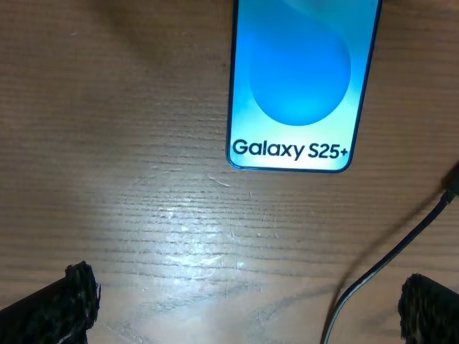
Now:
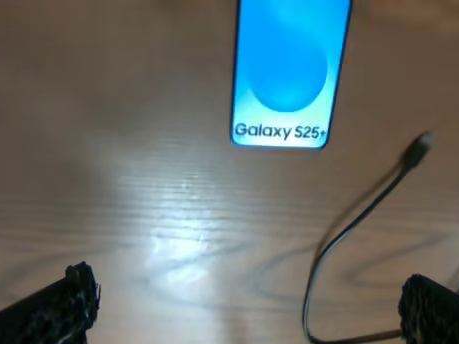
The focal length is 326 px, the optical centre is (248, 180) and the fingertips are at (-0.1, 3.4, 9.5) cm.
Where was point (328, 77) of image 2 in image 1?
[352, 82]
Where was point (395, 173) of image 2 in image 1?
[435, 200]
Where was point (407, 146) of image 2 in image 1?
[450, 168]
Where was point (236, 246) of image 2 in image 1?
[235, 287]
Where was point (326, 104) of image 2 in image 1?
[349, 116]
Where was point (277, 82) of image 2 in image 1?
[286, 89]
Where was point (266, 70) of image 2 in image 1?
[271, 74]
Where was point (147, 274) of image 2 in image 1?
[128, 318]
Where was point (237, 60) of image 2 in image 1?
[235, 61]
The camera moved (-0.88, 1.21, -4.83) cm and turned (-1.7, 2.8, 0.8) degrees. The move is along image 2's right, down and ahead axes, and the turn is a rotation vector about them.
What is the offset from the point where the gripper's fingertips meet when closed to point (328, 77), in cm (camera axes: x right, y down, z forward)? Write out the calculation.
Same point in image 1: (352, 82)
Lens distortion: small
Corrected for the turn = (352, 82) rotated by (1.7, -2.8, -0.8) degrees = (334, 71)
Parallax in x = 334 - 328 = 6 px, too small to triangulate
Depth by eye ~ 22.6 cm
Right of the camera = (x - centre x) * depth / focal length = (328 - 248) * 22.6 / 326 = 5.5 cm
Down from the camera = (y - centre y) * depth / focal length = (77 - 180) * 22.6 / 326 = -7.1 cm
From the fingertips = (right, down, depth) - fingertips = (5.5, -7.1, 22.6) - (-0.1, 3.4, 9.5) = (5.6, -10.5, 13.1) cm
Between the fingers? no
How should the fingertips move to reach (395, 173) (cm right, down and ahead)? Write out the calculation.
Same point in image 1: (435, 200)
Lens distortion: small
Corrected for the turn = (435, 200) rotated by (1.7, -2.8, -0.8) degrees = (414, 187)
Parallax in x = 414 - 395 = 19 px
Pixels from centre = 414 - 248 = 166 px
Depth = (focal length * move right - pixels from centre * move ahead) / parallax = (326 * (-0.88) - 166 * (-4.83)) / 19 = (-286.88 - (-801.78)) / 19 = 514.9 / 19 = 27.1 cm
Right of the camera = (x - centre x) * depth / focal length = (395 - 248) * 27.1 / 326 = 12.2 cm
Down from the camera = (y - centre y) * depth / focal length = (173 - 180) * 27.1 / 326 = -0.6 cm
From the fingertips = (right, down, depth) - fingertips = (12.2, -0.6, 27.1) - (-0.1, 3.4, 9.5) = (12.3, -4.0, 17.6) cm
Between the fingers? no
